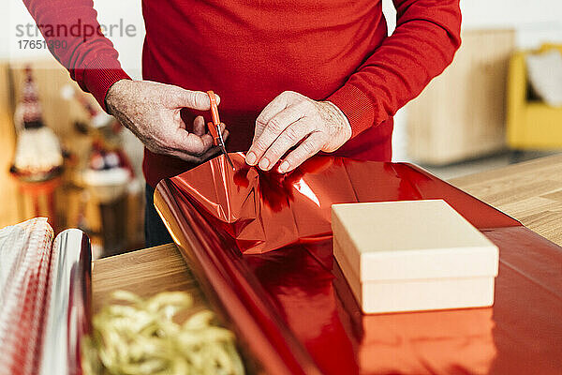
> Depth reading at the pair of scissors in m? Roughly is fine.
Maybe 1.5 m.
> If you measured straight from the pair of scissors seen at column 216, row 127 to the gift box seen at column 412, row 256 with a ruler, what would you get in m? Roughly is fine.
I'd say 0.5 m.
